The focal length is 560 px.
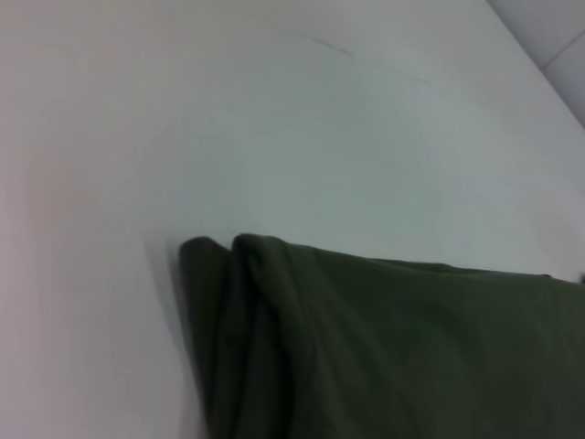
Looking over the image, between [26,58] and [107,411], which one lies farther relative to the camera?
[26,58]

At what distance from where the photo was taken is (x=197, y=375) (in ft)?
0.70

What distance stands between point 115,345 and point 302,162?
0.595 ft

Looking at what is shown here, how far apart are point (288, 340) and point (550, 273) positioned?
1.084ft

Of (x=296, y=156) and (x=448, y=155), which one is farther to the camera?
(x=448, y=155)

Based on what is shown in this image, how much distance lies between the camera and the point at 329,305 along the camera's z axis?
9.96 inches

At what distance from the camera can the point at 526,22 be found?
103.7 cm

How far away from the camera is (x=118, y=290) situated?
217mm

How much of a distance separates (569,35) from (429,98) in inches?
23.18

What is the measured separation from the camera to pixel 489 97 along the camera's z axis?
690 mm

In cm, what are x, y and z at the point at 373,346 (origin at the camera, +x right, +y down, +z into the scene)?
(4.0, 5.6, 25.5)

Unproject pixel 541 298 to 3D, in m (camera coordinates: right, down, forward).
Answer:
(0.171, 0.050, 0.376)

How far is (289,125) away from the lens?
1.200 feet

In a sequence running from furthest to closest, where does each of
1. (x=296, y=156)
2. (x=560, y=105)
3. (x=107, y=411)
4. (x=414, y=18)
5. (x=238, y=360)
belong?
(x=560, y=105), (x=414, y=18), (x=296, y=156), (x=238, y=360), (x=107, y=411)

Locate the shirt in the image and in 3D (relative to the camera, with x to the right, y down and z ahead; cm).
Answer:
(366, 347), at (3.6, 5.6, 25.1)

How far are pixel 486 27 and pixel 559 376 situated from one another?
0.74 m

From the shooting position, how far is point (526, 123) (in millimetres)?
719

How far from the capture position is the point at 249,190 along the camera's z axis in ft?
0.98
